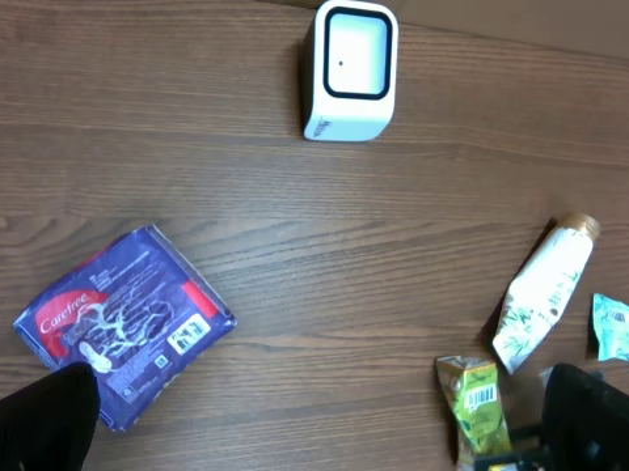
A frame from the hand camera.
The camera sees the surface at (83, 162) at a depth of 41 cm.
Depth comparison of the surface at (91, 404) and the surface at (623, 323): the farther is the surface at (623, 323).
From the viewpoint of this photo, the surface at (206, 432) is 40 cm away.
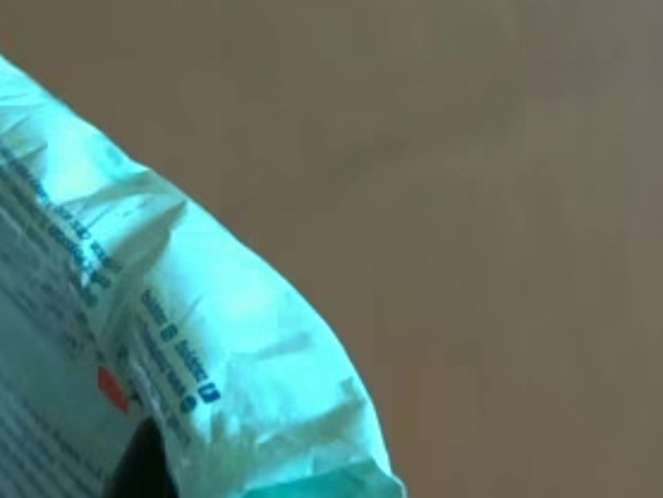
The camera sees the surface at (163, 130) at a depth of 24 cm.
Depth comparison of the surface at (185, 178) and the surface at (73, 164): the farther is the surface at (185, 178).
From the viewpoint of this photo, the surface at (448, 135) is 24 cm away.
